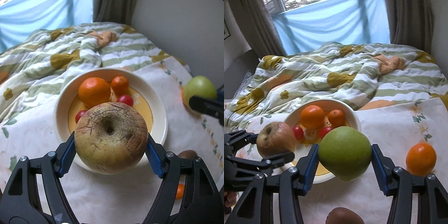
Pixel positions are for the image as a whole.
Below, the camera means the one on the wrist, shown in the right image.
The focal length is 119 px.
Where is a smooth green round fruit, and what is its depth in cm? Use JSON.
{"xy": [344, 153], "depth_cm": 9.3}
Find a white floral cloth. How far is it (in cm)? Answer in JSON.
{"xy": [392, 124], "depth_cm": 24.8}
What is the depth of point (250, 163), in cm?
10.3
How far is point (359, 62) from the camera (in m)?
0.756
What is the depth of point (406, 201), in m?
0.044
